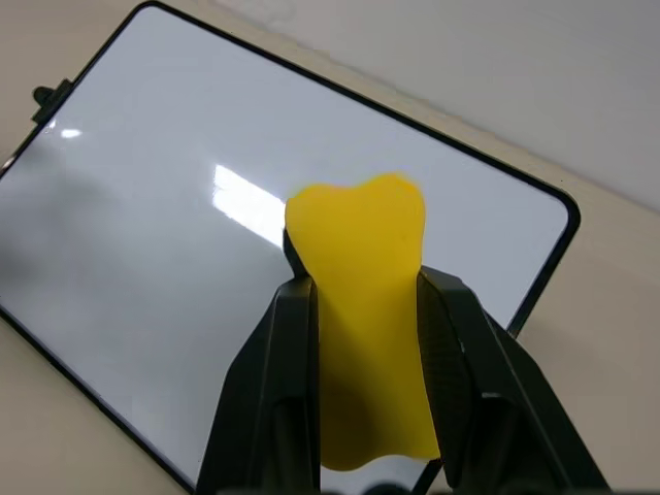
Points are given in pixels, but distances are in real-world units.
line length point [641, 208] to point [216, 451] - 23 cm
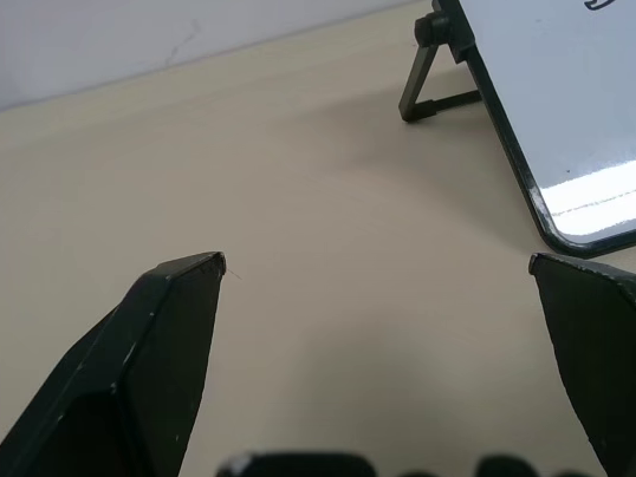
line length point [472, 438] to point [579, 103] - 14 cm
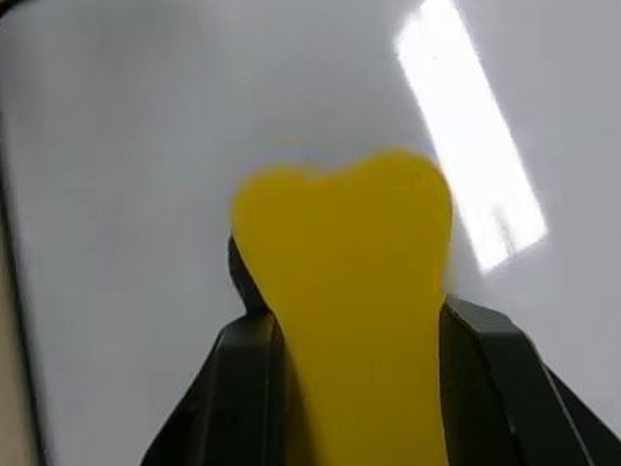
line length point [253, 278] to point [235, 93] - 7 cm
